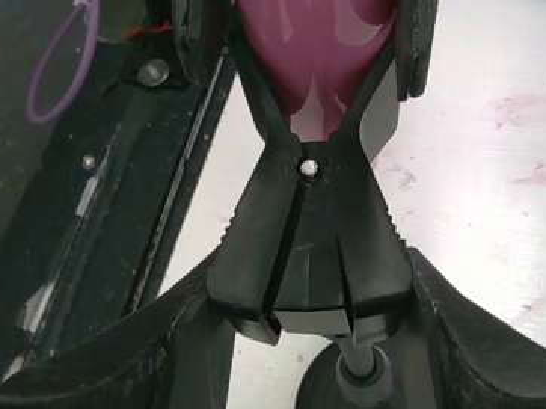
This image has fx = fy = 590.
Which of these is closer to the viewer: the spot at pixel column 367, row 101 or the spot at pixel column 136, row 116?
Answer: spot at pixel column 367, row 101
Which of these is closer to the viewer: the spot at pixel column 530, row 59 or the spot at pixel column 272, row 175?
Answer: spot at pixel column 272, row 175
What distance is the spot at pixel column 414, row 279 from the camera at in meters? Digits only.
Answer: 0.116
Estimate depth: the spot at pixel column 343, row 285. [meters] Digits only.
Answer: 0.116
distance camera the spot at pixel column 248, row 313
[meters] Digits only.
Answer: 0.117
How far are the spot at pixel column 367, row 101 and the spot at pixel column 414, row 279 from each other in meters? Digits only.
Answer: 0.042
